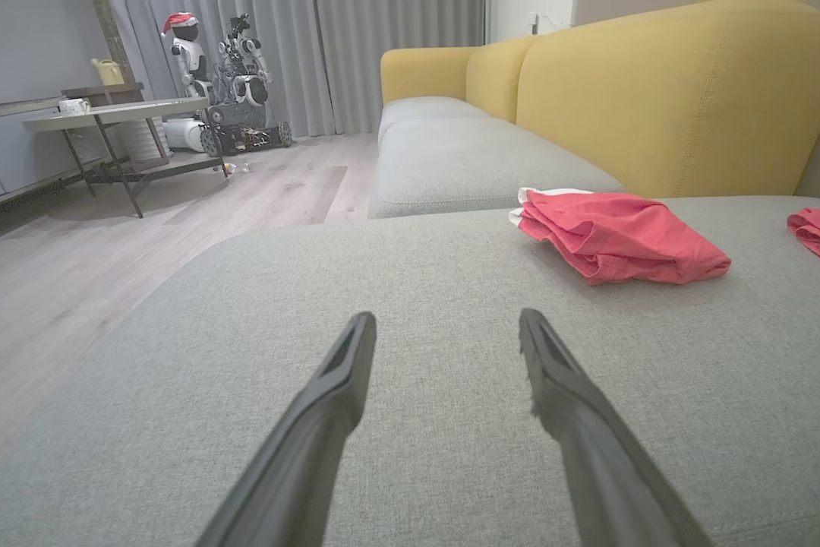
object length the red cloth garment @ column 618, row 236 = 17.3 cm
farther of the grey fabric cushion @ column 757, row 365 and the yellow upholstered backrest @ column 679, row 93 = the yellow upholstered backrest
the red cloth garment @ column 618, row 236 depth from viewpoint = 31.4 cm
